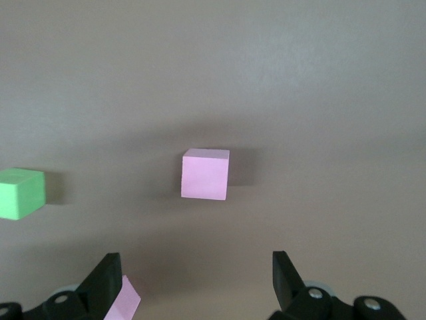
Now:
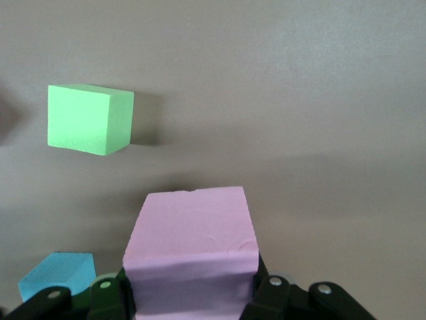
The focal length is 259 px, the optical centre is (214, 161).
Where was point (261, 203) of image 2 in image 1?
[136, 238]
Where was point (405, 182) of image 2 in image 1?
[224, 222]
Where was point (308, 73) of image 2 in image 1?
[149, 157]
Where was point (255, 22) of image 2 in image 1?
[111, 128]
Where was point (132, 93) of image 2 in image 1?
[41, 174]
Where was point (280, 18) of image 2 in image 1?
[125, 125]
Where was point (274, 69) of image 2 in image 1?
[127, 155]
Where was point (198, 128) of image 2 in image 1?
[88, 192]
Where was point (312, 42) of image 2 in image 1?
[147, 139]
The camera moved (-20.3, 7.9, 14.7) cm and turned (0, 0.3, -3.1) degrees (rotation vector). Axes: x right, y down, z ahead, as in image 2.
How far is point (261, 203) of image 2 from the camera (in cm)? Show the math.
Same point in image 1: (136, 238)
Lens distortion: small
Corrected for the turn = (136, 238) rotated by (0, -0.3, 3.1) degrees = (130, 234)
Parallax in x = 130 - 261 = -131 px
Pixels from centre = 130 - 214 = -84 px
Depth = (focal length * move right - pixels from centre * move ahead) / parallax = (259 * (-20.3) - (-84) * 14.7) / (-131) = (-5257.7 - (-1234.8)) / (-131) = -4022.9 / (-131) = 30.7 cm
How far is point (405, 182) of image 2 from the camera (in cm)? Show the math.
Same point in image 1: (224, 222)
Lens distortion: small
Corrected for the turn = (224, 222) rotated by (0, -0.3, 3.1) degrees = (219, 222)
Parallax in x = 219 - 405 = -186 px
Pixels from centre = 219 - 214 = 5 px
Depth = (focal length * move right - pixels from centre * move ahead) / parallax = (259 * (-20.3) - 5 * 14.7) / (-186) = (-5257.7 - 73.5) / (-186) = -5331.2 / (-186) = 28.7 cm
